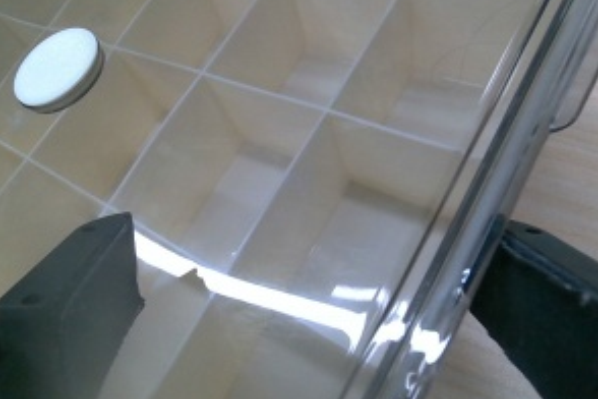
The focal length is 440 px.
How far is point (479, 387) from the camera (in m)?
0.140
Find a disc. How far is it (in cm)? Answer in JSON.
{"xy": [57, 66], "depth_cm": 15.2}
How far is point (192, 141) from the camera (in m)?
0.180
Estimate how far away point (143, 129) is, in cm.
22.3
